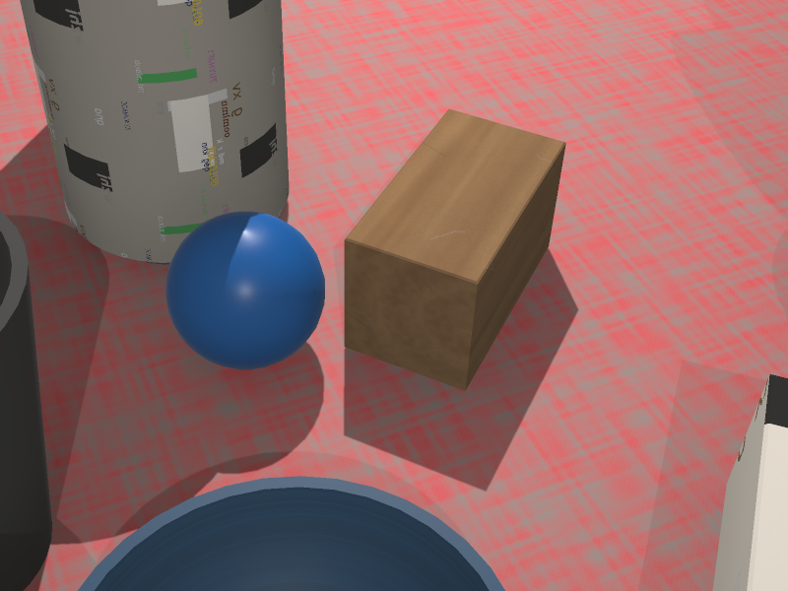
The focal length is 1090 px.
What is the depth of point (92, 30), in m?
0.274
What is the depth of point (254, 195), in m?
0.325
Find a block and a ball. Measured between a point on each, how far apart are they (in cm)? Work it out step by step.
Block: at (450, 246), depth ~ 28.2 cm
Ball: at (245, 290), depth ~ 27.4 cm
Gap across the image ~ 5.3 cm
Depth gap = 28.2 - 27.4 = 0.8 cm
Straight-line distance = sqrt(gap across the image**2 + depth gap**2) = sqrt(5.3**2 + 0.8**2) = 5.4 cm
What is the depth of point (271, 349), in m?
0.283
